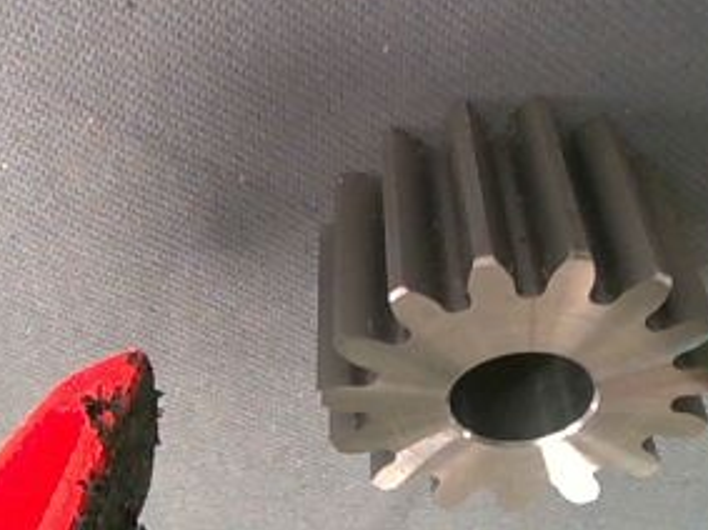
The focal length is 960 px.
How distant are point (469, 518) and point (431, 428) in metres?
0.065

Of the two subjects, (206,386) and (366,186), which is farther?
(206,386)

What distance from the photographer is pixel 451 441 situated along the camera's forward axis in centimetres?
10.6

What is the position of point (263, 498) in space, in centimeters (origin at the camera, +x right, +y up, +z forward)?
(-1.4, -3.6, 15.8)

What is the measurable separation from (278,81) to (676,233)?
0.045 m

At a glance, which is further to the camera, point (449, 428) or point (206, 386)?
point (206, 386)

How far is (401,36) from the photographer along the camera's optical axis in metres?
0.098

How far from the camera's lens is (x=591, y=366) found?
0.098 metres

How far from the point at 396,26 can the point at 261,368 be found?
5.7 centimetres

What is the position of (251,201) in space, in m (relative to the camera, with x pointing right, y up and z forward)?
(-0.012, 0.008, 0.114)

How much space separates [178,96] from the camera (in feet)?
0.336

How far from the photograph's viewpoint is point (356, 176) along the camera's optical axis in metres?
0.110

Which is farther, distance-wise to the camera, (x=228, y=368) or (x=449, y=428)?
(x=228, y=368)

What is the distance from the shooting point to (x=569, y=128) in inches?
4.20

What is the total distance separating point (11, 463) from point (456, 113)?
56 mm

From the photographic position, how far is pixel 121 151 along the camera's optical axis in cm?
10.8

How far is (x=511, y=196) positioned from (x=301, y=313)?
0.039 metres

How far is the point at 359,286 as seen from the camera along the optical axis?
0.099 m

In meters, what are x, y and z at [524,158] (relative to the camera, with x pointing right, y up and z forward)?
(0.018, 0.011, 0.100)

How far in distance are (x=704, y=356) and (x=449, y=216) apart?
2.9 cm

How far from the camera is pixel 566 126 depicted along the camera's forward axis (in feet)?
0.349
